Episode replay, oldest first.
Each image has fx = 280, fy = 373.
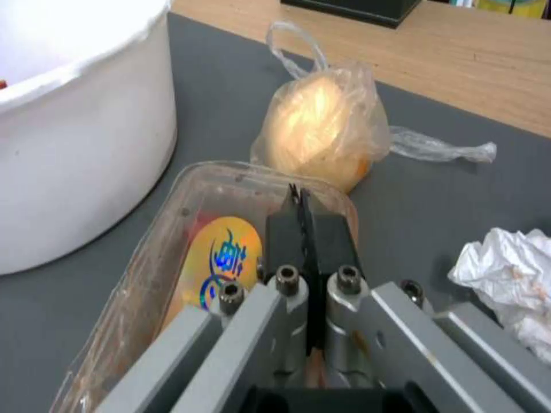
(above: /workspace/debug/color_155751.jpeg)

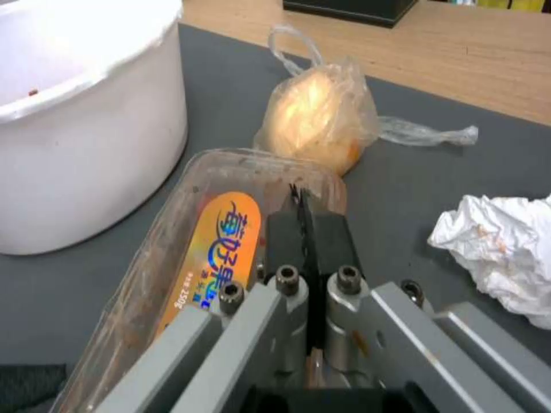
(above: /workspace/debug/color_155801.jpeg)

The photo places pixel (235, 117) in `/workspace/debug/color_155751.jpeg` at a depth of 27.9 cm.
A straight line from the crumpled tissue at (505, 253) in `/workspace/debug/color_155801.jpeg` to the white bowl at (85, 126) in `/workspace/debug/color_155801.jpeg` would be 24.1 cm long.
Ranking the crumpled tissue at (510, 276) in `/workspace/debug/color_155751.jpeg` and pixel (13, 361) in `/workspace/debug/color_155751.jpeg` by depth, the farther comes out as pixel (13, 361) in `/workspace/debug/color_155751.jpeg`.
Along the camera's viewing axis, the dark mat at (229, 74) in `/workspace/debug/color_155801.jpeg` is 36.6 cm out.
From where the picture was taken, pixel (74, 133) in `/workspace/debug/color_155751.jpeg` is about 15.4 cm away.
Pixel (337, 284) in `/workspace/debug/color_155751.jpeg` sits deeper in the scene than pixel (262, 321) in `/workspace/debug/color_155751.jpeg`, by 2.0 cm.
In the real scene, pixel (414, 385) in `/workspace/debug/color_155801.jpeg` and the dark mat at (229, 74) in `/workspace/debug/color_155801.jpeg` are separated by 35.5 cm, point to point.
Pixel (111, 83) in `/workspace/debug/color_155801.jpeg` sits 17.4 cm from the camera.
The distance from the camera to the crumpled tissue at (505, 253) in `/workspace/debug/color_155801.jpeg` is 13.9 cm.
